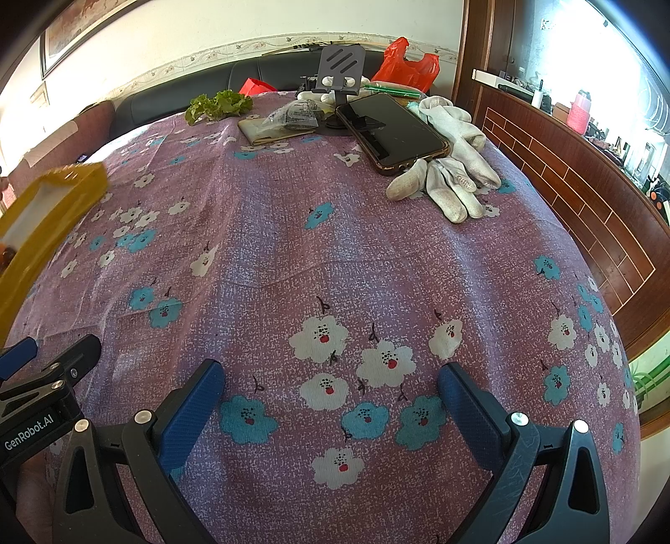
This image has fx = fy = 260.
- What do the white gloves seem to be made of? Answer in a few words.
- Knitted fabric, possibly cotton
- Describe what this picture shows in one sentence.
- Open gripper jaws reach over a purple floral cloth, with a phone, white gloves, a black stand, leafy greens and a red plastic bag towards the far end.
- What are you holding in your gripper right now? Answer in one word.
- Nothing
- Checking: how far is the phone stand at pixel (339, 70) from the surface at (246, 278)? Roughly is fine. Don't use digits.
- Twenty-nine centimetres
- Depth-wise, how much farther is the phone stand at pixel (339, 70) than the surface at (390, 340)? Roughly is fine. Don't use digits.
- Eleven centimetres
